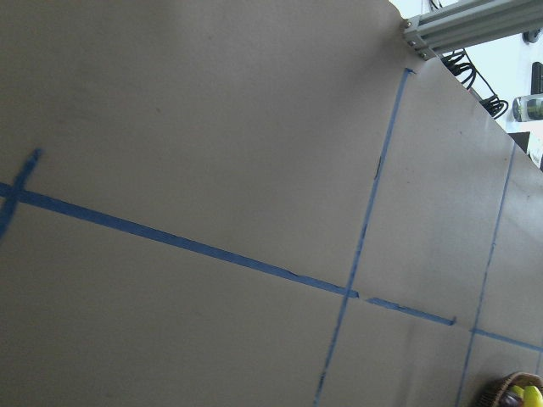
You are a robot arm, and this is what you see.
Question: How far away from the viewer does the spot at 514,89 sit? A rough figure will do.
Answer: About 41 inches.

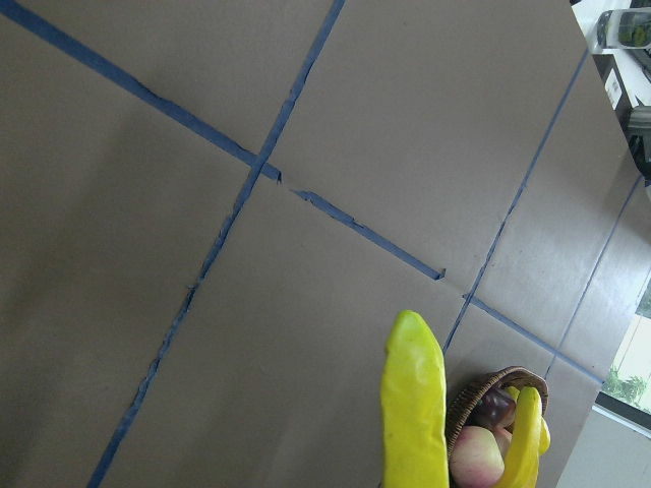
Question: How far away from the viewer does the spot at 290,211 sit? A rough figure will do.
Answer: About 16 inches.

